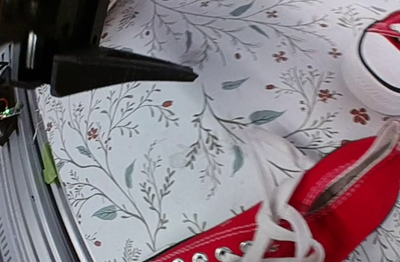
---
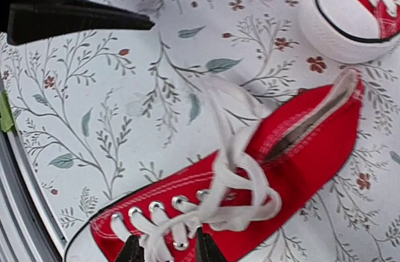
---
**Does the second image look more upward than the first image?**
no

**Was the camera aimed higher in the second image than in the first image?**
no

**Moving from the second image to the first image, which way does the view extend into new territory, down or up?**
up

